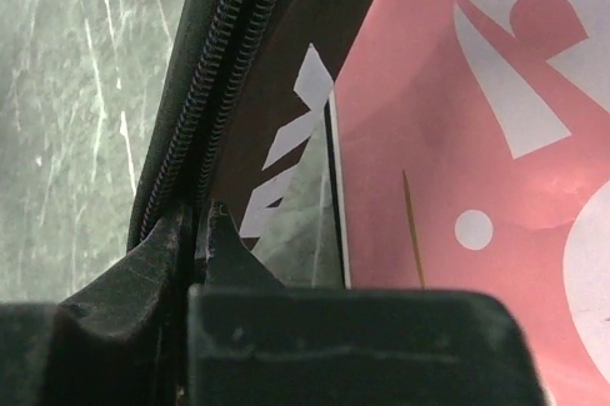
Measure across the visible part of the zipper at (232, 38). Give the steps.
Physical span ≈ 1.1 cm
Endpoints: (209, 29), (257, 48)
Apparent span = sqrt((257 - 209)^2 + (48 - 29)^2) = 52 px
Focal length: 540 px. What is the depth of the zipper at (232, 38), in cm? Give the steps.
Depth = focal length * physical span / apparent span = 540 * 1.1 / 52 = 11.4 cm
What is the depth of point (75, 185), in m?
0.521
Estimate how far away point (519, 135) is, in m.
0.199
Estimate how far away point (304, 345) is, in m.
0.032
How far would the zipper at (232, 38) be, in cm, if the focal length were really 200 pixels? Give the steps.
Depth = focal length * physical span / apparent span = 200 * 1.1 / 52 = 4.2 cm
